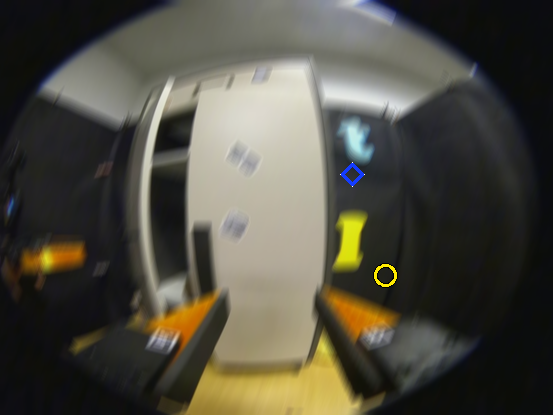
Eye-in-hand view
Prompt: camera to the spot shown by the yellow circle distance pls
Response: 87.8 centimetres

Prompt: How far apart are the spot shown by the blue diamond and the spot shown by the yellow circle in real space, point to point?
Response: 69.0 centimetres

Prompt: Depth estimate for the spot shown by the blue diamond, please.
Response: 94.0 centimetres

